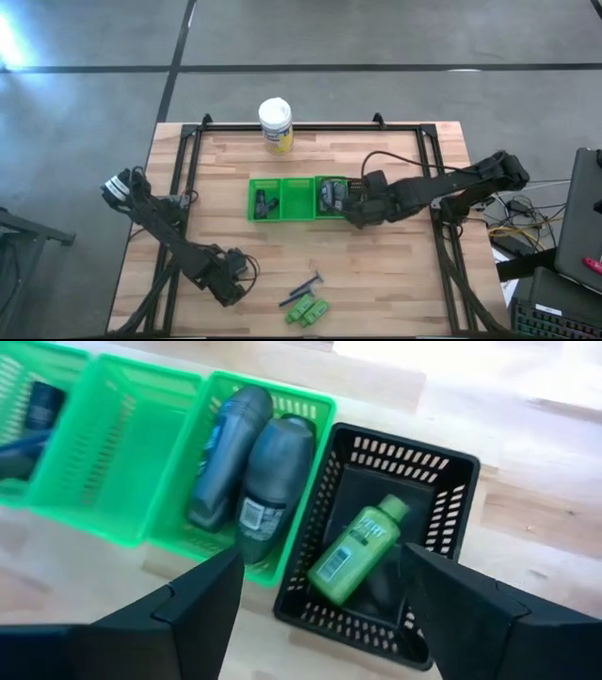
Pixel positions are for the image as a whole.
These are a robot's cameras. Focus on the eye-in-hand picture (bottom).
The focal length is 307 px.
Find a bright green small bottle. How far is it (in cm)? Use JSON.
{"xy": [356, 550], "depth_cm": 24.2}
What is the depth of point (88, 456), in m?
0.29
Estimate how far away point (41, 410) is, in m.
0.30
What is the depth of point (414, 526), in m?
0.27
